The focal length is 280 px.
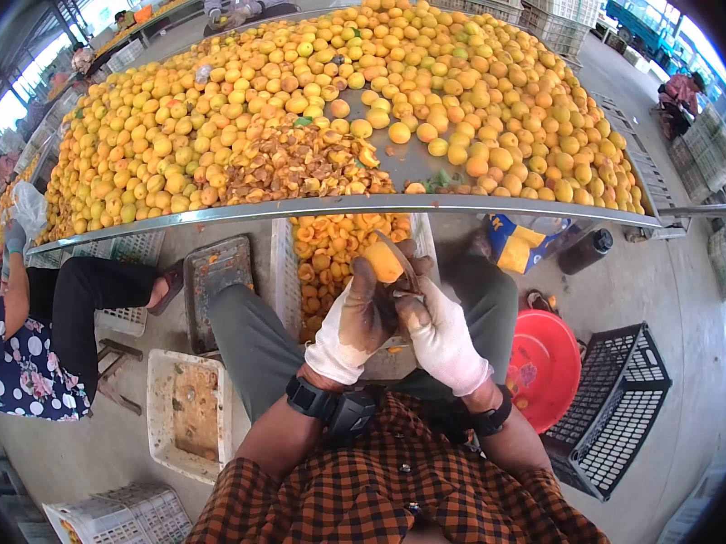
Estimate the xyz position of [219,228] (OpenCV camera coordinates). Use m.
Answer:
(-0.550, -0.169, 0.959)

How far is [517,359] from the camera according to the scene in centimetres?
80.7

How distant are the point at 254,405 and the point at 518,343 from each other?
820 mm

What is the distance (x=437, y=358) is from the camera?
0.251 metres

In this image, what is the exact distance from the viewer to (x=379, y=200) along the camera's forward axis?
43.7 centimetres

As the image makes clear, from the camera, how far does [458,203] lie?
431 mm

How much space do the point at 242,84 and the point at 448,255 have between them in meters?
0.807

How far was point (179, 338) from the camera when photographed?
2.696ft

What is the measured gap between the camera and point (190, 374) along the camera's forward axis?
0.807m

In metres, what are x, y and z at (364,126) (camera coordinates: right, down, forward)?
(0.006, -0.304, 0.525)

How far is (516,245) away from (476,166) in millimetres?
436

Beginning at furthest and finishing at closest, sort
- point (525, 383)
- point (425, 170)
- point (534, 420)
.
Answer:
point (525, 383) → point (534, 420) → point (425, 170)

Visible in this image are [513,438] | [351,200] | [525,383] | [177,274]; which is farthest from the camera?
[177,274]

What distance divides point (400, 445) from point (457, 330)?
16.1cm

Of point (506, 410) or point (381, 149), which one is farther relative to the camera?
point (381, 149)

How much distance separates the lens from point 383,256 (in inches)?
9.96

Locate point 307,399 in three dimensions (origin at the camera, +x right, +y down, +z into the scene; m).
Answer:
(-0.057, 0.134, 0.268)

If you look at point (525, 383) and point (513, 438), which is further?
point (525, 383)

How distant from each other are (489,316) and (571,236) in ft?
2.131

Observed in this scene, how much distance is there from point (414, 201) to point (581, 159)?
451 mm

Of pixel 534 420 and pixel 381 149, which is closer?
pixel 381 149

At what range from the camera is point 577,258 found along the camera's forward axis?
2.916 feet

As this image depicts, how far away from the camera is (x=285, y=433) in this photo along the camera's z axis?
0.849 ft
